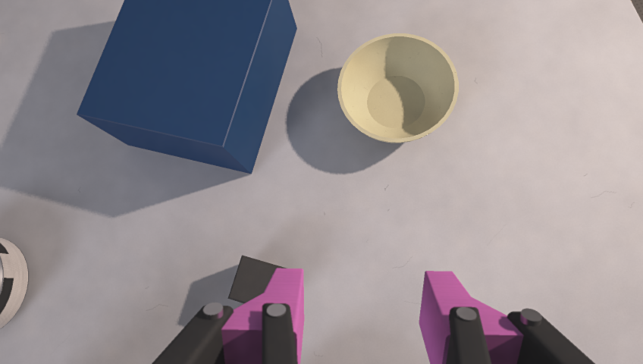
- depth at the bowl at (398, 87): 37.0 cm.
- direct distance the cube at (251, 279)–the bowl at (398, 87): 20.1 cm.
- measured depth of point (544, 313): 31.4 cm.
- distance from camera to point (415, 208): 34.6 cm.
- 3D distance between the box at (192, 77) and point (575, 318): 33.2 cm.
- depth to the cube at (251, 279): 31.6 cm.
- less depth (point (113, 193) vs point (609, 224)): Point (609, 224).
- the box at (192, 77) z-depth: 32.2 cm.
